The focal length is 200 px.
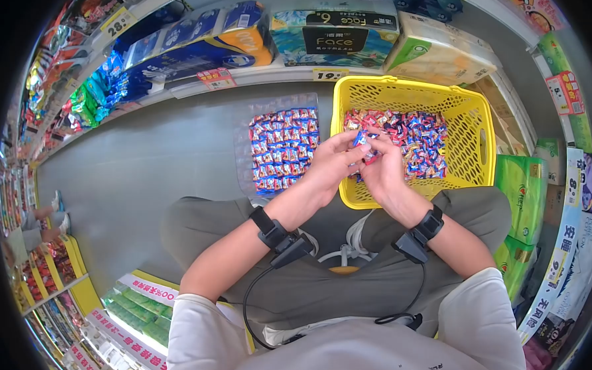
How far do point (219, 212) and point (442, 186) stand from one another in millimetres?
618

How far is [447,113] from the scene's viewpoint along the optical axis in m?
0.526

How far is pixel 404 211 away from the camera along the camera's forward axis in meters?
0.290

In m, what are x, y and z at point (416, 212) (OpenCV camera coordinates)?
(0.188, 0.042, 0.279)

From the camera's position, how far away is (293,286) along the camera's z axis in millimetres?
376

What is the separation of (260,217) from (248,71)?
0.471m

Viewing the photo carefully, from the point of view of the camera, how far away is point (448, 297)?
0.791 feet

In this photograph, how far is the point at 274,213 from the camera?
0.922ft

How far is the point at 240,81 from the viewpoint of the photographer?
561 millimetres

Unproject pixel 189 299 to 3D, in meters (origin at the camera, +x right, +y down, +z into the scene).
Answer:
(-0.156, 0.162, 0.231)

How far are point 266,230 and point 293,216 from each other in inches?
1.68

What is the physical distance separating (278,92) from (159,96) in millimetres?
465

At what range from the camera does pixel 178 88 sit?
0.574 meters

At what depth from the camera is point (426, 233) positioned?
0.887 ft

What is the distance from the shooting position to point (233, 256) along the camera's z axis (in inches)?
10.23

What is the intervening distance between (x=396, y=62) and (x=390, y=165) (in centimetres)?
32.1

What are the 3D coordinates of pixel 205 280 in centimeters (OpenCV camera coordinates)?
(-13.1, 13.3, 24.8)

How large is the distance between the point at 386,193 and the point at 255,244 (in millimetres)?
216

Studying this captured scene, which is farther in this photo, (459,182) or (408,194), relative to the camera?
(459,182)
